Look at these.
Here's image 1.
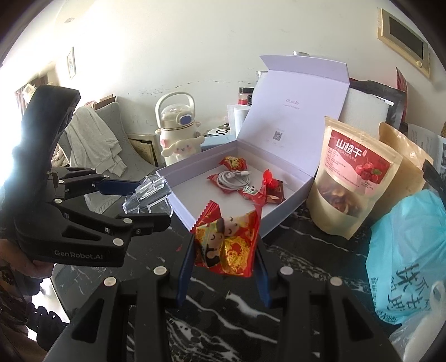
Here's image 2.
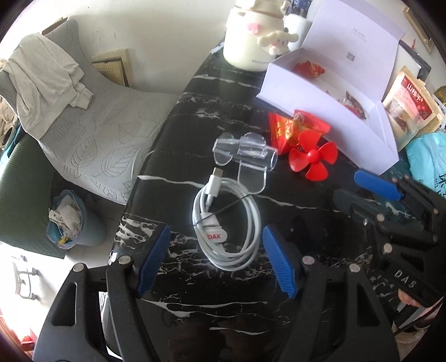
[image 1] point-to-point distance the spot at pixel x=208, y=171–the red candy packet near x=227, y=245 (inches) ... 13.1
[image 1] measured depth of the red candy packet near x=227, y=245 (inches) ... 4.0
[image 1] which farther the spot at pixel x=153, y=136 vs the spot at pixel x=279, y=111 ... spot at pixel x=153, y=136
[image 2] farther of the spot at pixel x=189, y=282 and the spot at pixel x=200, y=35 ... spot at pixel x=200, y=35
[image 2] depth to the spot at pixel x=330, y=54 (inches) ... 9.5
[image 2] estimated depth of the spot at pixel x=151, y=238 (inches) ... 3.7
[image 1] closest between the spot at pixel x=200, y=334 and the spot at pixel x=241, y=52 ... spot at pixel x=200, y=334
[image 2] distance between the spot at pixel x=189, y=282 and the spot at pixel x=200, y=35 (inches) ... 27.5
